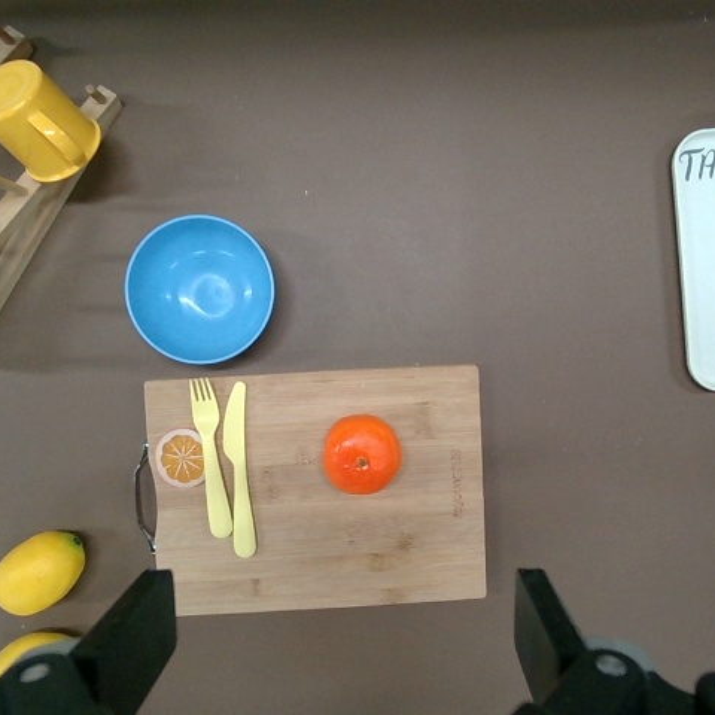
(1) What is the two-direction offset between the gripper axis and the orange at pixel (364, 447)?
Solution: Left 0.7 cm / down 4.5 cm
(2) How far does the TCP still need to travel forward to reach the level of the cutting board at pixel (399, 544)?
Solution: Around 40.1 cm
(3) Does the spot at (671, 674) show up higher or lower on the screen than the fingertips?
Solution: Lower
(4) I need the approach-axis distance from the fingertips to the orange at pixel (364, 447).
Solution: Around 35.6 cm
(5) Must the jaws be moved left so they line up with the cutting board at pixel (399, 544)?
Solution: No
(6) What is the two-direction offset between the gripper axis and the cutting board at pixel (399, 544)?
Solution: Right 2.7 cm / down 15.4 cm
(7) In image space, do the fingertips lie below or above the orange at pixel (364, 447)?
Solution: Below
